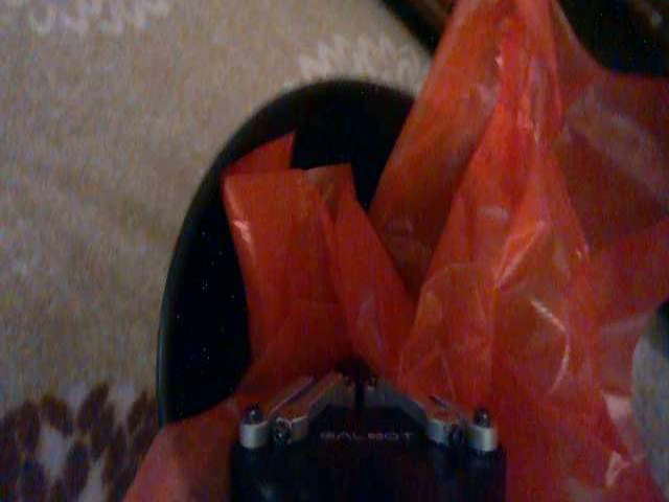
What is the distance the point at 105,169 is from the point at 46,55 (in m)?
0.120

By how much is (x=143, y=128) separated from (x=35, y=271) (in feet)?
0.515

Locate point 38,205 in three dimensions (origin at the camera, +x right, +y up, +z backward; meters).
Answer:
(-0.298, 0.037, -0.335)

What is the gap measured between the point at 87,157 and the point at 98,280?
0.350ft

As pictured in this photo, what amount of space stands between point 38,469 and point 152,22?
0.393 m

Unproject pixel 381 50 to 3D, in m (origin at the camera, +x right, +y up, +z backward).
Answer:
(0.074, 0.268, -0.595)

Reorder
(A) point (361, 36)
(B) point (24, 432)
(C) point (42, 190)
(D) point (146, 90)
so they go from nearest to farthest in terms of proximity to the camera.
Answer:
1. (B) point (24, 432)
2. (C) point (42, 190)
3. (D) point (146, 90)
4. (A) point (361, 36)

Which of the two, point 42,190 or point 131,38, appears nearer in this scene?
point 42,190

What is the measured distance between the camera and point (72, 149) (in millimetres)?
361

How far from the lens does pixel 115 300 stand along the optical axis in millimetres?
339

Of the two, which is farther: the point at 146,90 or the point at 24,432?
the point at 146,90

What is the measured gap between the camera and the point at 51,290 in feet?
1.051

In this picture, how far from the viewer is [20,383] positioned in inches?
11.55

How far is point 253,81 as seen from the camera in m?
0.476

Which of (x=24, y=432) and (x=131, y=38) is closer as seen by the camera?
(x=24, y=432)

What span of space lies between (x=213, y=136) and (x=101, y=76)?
0.131m

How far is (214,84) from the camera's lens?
0.452 m

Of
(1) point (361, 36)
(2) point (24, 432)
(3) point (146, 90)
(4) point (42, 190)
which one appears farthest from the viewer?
(1) point (361, 36)

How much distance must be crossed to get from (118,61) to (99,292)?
0.713ft

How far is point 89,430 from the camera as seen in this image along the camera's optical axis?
303 mm

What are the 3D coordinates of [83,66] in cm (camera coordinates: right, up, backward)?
(-29.5, 16.3, -39.0)

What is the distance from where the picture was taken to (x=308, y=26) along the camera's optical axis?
54.7 cm

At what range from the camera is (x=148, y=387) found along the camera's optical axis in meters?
0.330
